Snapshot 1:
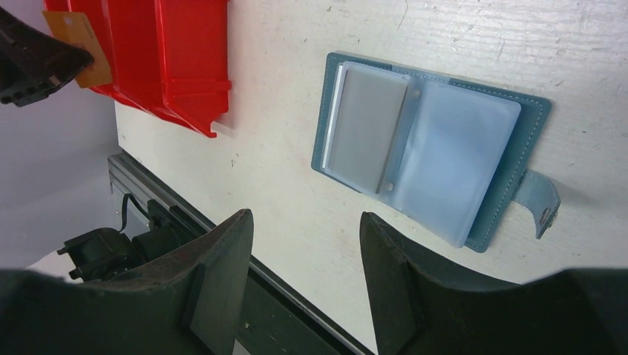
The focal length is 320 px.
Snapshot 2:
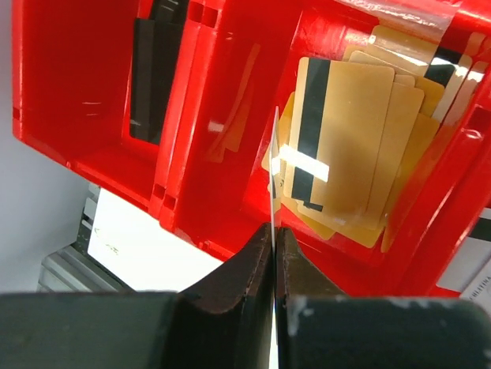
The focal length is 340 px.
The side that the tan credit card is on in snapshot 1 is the left.
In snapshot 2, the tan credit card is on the right.
